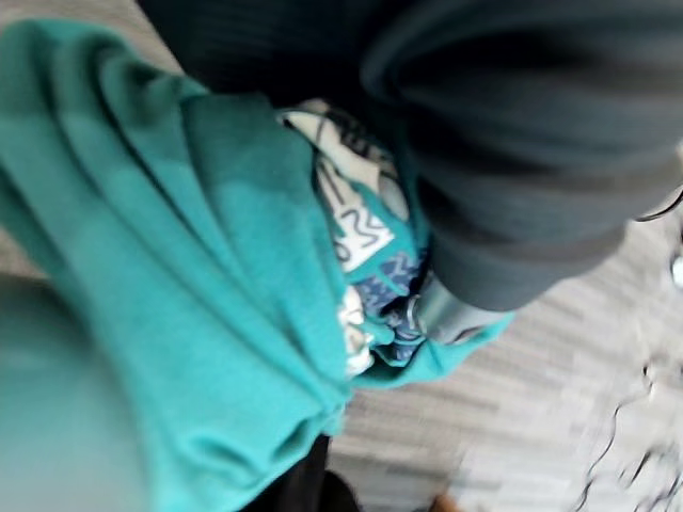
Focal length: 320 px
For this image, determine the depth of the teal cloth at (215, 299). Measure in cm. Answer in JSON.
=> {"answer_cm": 7.5}
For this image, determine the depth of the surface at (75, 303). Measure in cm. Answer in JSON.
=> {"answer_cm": 7.1}
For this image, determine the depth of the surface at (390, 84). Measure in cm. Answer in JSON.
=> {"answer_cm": 6.8}
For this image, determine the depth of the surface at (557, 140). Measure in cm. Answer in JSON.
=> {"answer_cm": 5.5}
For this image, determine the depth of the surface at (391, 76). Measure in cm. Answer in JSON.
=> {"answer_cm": 6.5}
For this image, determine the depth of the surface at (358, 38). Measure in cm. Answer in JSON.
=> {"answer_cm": 6.1}
